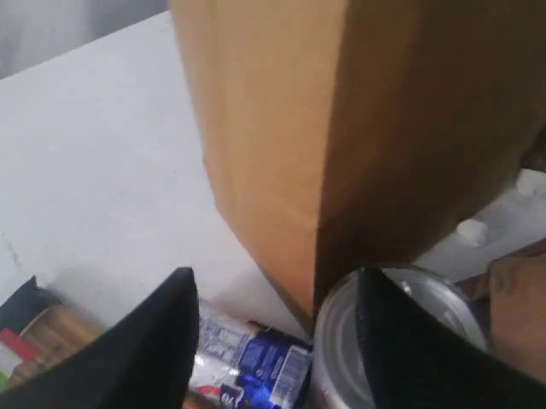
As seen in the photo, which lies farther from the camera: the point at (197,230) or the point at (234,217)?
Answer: the point at (197,230)
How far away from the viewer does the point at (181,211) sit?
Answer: about 15.0 inches
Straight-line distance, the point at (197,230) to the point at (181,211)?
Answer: about 1.1 inches
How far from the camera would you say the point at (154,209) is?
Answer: about 15.2 inches
